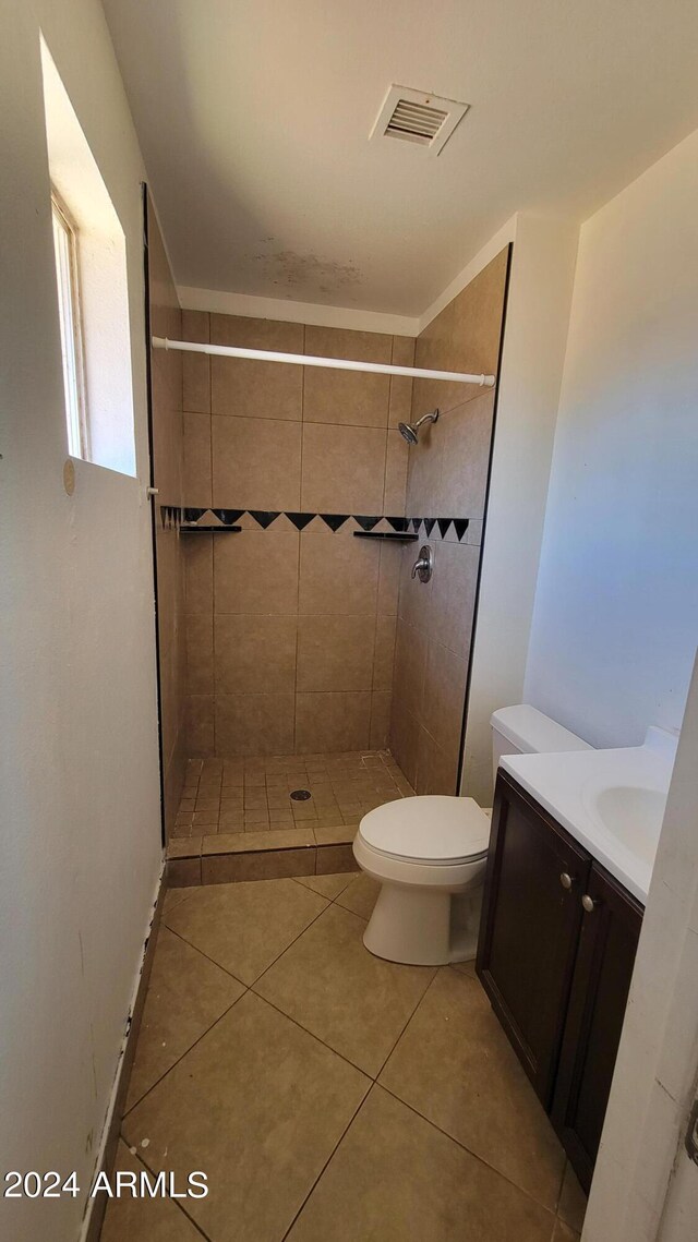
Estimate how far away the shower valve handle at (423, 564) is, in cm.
232.4
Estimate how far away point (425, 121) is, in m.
1.245
